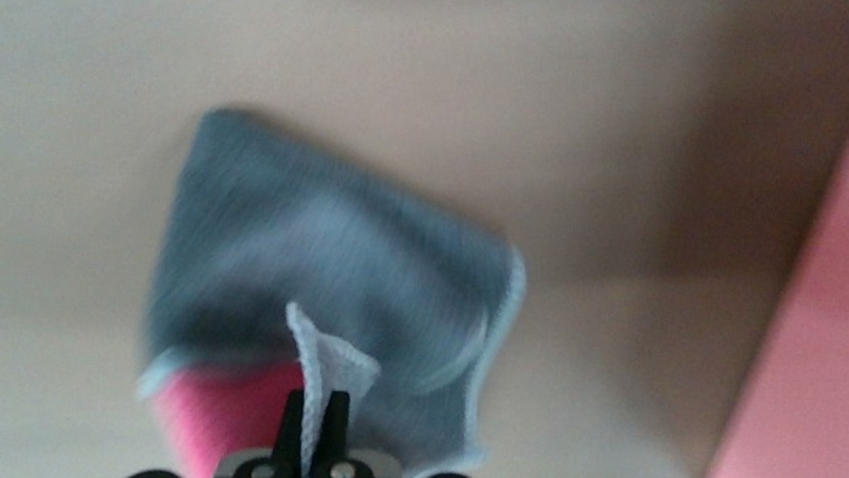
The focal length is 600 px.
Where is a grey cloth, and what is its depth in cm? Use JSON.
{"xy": [280, 222], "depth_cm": 21.9}
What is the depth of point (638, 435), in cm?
27.9
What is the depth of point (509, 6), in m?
0.186
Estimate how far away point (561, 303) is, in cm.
24.3
